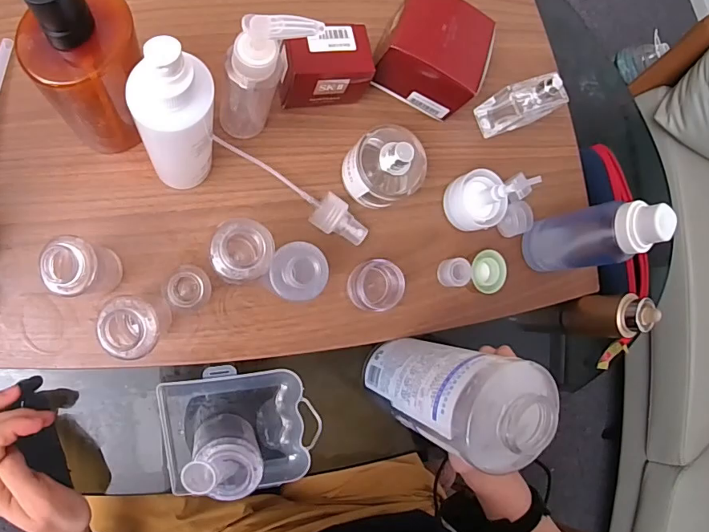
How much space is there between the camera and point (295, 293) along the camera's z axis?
0.29m

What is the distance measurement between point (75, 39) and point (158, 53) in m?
0.07

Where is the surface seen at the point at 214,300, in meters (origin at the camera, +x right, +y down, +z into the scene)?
(-0.103, 0.027, 0.356)

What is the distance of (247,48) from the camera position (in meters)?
0.25

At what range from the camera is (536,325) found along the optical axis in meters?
0.49

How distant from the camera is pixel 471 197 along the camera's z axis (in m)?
0.40

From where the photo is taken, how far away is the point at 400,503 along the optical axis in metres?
0.58

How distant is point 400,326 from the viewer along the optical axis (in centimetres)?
39.8

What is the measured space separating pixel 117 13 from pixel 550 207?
0.41 meters

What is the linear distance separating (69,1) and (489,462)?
0.30 m

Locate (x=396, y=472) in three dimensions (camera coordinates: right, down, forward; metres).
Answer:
(0.068, 0.275, 0.618)

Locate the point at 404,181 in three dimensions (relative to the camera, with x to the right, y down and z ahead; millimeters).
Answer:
(37, -60, 355)

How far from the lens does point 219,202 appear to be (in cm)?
35.9

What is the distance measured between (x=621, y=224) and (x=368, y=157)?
0.19m

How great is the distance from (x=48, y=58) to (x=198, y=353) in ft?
0.77

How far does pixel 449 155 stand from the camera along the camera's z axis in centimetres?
42.5

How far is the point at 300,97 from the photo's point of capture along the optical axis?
1.156ft

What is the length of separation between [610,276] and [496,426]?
321 millimetres

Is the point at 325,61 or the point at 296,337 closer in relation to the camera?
the point at 325,61
